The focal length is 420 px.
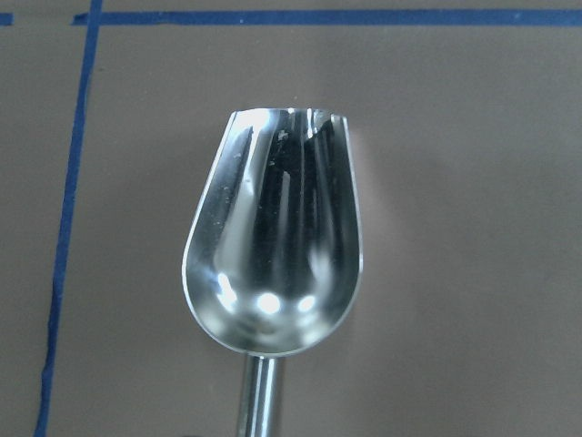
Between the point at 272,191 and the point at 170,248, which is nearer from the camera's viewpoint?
the point at 272,191

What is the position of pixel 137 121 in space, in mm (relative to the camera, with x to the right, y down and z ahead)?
(-108, -67, 294)

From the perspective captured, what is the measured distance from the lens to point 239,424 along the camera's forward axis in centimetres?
26.6

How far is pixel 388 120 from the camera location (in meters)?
0.260

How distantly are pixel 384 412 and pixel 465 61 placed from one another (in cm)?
21.6

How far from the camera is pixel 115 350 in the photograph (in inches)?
11.29

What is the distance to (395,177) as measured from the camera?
0.843 ft

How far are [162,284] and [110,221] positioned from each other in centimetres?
5.9

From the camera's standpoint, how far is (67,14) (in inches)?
12.25

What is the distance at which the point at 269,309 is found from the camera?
0.792 feet

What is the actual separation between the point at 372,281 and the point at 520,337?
8.8 centimetres

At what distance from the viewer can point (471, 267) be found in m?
0.246

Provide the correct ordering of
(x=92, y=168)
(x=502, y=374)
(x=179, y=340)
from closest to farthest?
1. (x=502, y=374)
2. (x=179, y=340)
3. (x=92, y=168)

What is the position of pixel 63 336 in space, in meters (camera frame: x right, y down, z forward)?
(-0.161, 0.084, 0.296)

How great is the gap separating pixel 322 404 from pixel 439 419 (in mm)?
69

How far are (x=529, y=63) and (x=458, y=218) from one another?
0.100 m

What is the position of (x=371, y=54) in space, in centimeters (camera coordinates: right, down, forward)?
(5.0, -10.2, 26.5)

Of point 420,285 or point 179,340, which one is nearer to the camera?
point 420,285

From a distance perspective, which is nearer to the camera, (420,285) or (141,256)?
(420,285)

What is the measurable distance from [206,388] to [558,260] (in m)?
0.226

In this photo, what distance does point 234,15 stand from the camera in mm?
285

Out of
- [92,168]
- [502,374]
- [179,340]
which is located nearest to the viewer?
[502,374]

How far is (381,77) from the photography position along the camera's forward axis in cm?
26.2
